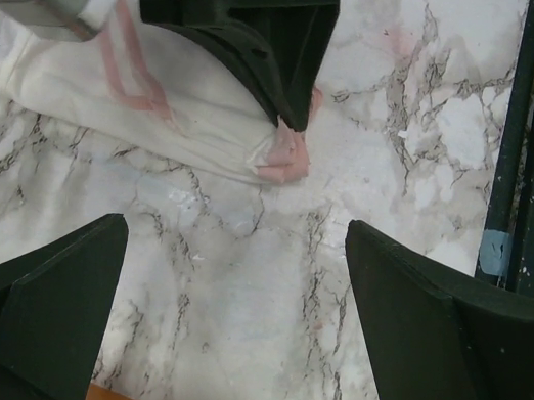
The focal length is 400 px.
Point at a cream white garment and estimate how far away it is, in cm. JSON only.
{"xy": [138, 84], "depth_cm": 26.5}
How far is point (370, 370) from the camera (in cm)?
23.9
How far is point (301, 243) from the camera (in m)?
0.253
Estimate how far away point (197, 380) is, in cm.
22.5
